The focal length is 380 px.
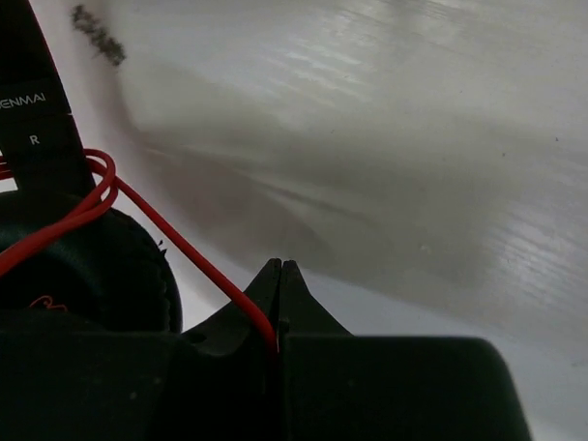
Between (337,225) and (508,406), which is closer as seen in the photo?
(508,406)

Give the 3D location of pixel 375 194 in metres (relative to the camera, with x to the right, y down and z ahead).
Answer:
(0.027, -0.008, 0.123)

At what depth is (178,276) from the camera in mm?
200

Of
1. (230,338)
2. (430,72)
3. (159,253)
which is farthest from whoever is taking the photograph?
(159,253)

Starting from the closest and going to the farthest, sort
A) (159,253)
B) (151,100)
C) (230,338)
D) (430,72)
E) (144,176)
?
(230,338)
(430,72)
(159,253)
(151,100)
(144,176)

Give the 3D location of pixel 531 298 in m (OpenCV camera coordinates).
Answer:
(0.073, 0.024, 0.114)

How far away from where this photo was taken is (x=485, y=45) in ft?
0.298

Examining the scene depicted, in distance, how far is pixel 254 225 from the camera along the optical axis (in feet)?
0.512

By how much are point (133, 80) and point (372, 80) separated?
98mm

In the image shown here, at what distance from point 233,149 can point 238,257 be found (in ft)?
0.168

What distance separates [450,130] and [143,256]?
0.317ft

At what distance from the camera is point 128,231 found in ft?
0.377

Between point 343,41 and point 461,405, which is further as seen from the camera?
point 343,41

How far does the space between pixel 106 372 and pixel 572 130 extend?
0.352 feet

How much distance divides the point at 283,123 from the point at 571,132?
81mm

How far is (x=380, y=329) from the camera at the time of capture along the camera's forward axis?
0.149m

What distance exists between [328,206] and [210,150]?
2.05 inches

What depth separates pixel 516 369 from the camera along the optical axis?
129mm

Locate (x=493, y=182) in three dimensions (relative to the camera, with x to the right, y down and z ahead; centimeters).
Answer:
(5.5, -1.1, 10.4)

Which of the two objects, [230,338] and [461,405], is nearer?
[461,405]

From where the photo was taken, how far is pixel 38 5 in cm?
15.7

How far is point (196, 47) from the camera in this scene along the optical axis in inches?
5.11

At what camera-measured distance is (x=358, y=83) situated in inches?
4.31
